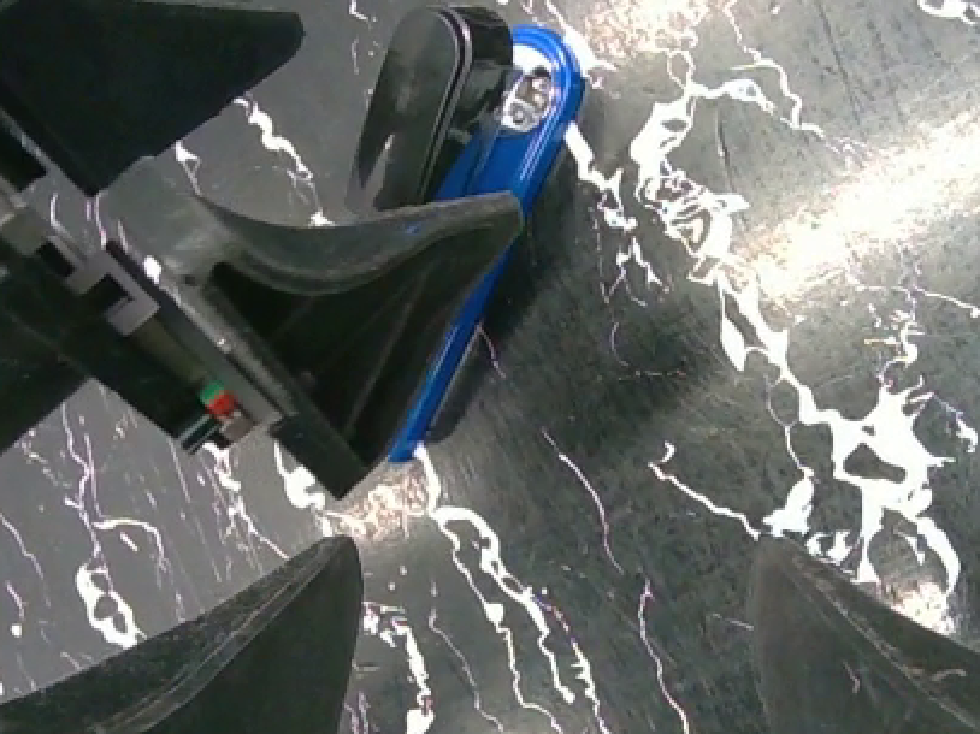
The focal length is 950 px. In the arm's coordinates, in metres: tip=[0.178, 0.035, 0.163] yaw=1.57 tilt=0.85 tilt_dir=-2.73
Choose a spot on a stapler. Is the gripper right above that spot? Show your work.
Stapler: pixel (482, 90)
Where the gripper would land: (764, 457)
Error right in the picture ≈ -0.071 m
Error up in the picture ≈ 0.105 m
Picture right, in the arm's axes = (cos(yaw), sin(yaw)) = (cos(1.57), sin(1.57)) = (0.001, 1.000)
Picture up, in the arm's axes = (-sin(yaw), cos(yaw)) = (-1.000, 0.001)
Move = error right × picture right + error up × picture up = -0.071 × (0.001, 1.000) + 0.105 × (-1.000, 0.001) = (-0.105, -0.071) m
Goal = tip + move = (0.178, 0.035) + (-0.105, -0.071) = (0.073, -0.036) m
Length of the move = √((-0.105)² + (-0.071)²) = 0.127 m
Lined up (within 0.02 m)? 0.127 ≥ 0.02, so no
